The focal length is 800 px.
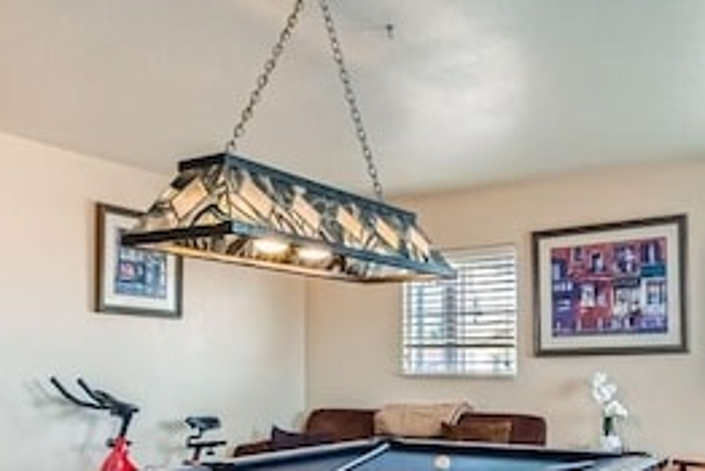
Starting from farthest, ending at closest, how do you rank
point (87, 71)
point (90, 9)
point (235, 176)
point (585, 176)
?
point (585, 176)
point (87, 71)
point (90, 9)
point (235, 176)

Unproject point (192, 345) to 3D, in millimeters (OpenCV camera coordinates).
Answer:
(-1138, 805, 5718)

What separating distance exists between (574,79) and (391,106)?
2.97 feet

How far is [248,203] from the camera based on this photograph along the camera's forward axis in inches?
102

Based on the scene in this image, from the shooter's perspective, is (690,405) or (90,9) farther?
(690,405)

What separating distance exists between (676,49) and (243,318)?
3.80m

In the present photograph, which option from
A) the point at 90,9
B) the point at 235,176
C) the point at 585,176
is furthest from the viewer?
the point at 585,176

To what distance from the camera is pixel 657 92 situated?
12.7 ft

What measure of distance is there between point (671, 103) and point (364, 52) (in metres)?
1.62

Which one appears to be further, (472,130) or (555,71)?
(472,130)

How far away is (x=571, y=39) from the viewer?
3294 mm

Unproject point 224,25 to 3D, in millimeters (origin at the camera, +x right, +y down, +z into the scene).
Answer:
(-478, -772, 3218)

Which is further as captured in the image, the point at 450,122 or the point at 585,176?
the point at 585,176

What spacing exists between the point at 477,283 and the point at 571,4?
319 cm

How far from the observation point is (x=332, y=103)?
412cm

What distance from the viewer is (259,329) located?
248 inches

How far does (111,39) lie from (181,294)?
2.62 m

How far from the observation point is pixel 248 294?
624 centimetres

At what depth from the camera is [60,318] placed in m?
4.89

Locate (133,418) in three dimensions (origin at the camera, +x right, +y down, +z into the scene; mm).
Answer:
(-1408, 1189, 5099)

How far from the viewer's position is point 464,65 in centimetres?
359

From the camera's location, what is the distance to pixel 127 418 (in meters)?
4.84

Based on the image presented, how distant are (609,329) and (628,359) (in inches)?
9.2
